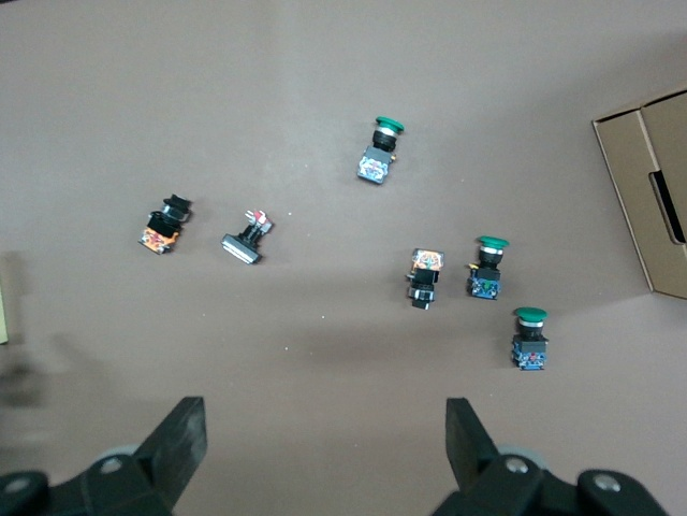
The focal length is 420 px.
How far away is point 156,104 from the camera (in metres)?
0.54

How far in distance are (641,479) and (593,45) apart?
1.954ft

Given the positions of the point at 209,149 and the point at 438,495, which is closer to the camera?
the point at 209,149

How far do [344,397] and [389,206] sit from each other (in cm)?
26.9

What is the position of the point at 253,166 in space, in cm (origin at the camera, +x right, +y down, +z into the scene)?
(-12.1, -12.3, 54.5)

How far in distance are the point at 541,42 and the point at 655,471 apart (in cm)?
60.7

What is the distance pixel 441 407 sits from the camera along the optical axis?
576 mm

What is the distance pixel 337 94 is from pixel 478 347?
1.266 feet

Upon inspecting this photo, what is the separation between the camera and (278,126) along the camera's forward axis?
539 mm

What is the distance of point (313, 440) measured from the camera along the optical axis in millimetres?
585

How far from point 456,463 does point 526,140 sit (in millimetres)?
501

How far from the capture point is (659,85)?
52.7cm

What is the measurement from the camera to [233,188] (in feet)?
1.80

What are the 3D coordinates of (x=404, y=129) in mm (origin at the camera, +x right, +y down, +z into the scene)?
(75, -168, 536)

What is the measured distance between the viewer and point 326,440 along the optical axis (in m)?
0.58

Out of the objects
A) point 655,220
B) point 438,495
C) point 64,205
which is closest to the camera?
point 655,220

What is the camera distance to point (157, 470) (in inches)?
4.65

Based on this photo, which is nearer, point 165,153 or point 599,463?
point 165,153

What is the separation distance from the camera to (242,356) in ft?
1.88

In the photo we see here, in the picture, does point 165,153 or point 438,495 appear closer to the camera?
point 165,153

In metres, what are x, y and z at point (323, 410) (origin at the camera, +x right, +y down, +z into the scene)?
(-0.032, 0.210, 0.580)

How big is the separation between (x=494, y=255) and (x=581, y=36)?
0.981ft

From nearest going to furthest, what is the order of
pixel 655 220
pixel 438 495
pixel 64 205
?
pixel 655 220 < pixel 64 205 < pixel 438 495
